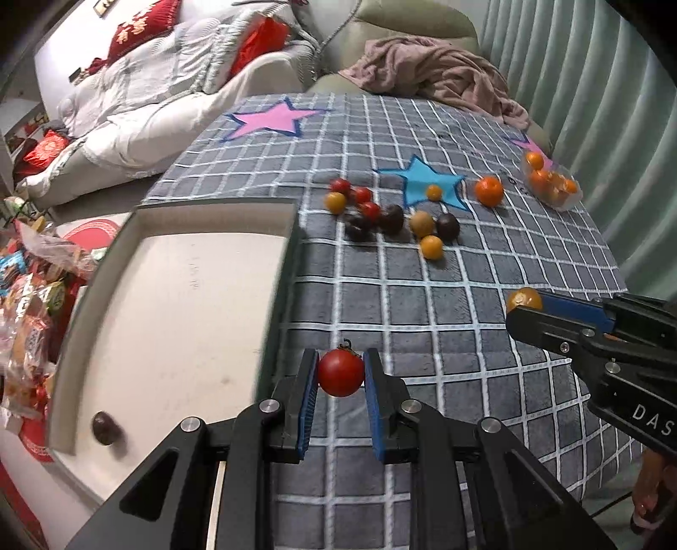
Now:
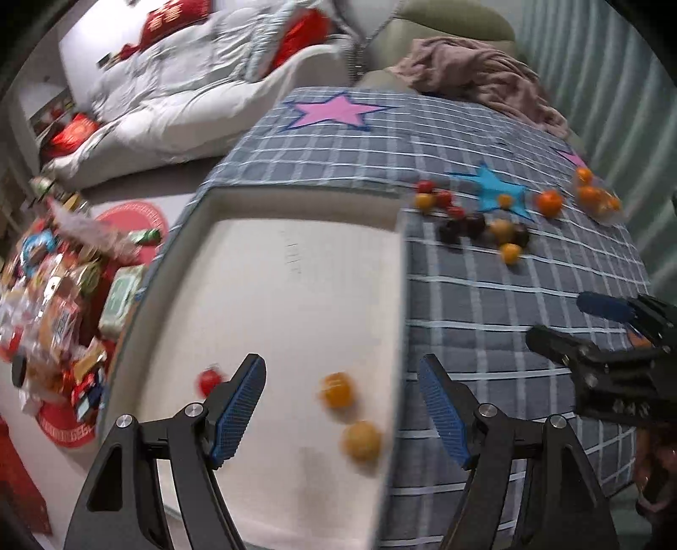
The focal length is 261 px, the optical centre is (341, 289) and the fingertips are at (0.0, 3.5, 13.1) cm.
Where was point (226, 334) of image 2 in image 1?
[137, 349]
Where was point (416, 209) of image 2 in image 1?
[326, 209]
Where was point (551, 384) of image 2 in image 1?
[483, 388]
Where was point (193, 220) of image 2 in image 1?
[122, 240]
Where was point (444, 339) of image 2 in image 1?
[340, 342]
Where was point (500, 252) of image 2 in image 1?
[420, 246]
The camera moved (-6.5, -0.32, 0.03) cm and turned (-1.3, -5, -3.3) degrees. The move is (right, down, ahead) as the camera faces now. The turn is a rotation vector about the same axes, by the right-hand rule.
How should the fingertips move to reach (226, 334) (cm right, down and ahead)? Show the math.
Match in image 1: (137, 349)
Lens distortion: too large to triangulate
Depth by eye ≈ 19.3 cm
Right of the camera ≈ -9.2 cm
Down from the camera ≈ 3.6 cm
From the fingertips = (right, down, depth) - fingertips = (-9.2, 3.6, 19.3) - (0.0, 3.5, 13.1) = (-9.2, 0.1, 6.2) cm
Is that point where the fingertips would close? no
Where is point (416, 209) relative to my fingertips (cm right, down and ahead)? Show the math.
Match in image 1: (326, 209)
Lens distortion: too large to triangulate
Depth by eye ≈ 26.4 cm
Right of the camera ≈ 8.0 cm
Down from the camera ≈ -8.6 cm
From the fingertips = (right, down, depth) - fingertips = (8.0, -8.6, 26.4) - (0.0, 3.5, 13.1) = (8.0, -12.1, 13.3) cm
Is that point where the fingertips would close? no
